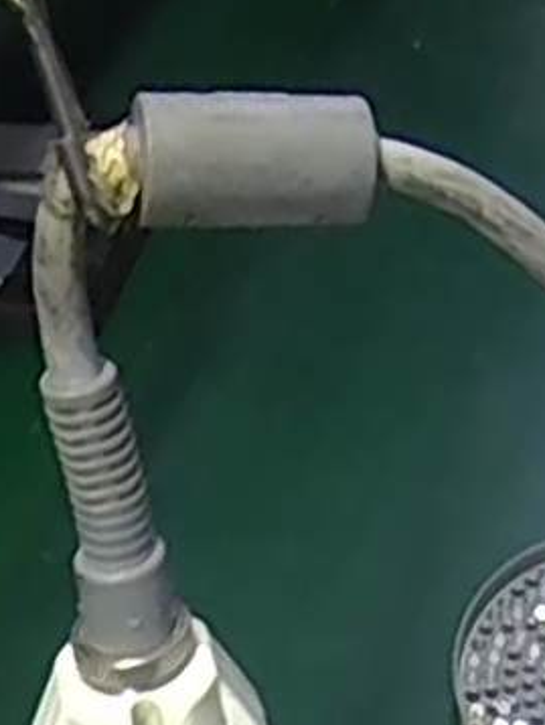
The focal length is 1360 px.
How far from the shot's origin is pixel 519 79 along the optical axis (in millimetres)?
780

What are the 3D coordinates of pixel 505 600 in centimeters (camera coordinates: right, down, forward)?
(8.7, 8.8, 50.8)

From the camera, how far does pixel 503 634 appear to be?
1.635ft

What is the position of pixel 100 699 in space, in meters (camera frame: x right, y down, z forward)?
(-0.029, 0.057, 0.242)

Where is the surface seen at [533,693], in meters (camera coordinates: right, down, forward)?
(0.092, 0.115, 0.481)

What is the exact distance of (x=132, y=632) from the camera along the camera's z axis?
238 millimetres

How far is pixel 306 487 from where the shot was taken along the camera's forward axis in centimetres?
56.6

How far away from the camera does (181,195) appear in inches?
7.73

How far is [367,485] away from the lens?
0.571 meters

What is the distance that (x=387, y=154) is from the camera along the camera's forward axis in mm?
206

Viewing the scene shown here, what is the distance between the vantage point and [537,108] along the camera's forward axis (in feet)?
2.482

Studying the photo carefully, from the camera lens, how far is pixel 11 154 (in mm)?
741

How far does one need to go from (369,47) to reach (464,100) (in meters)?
0.065
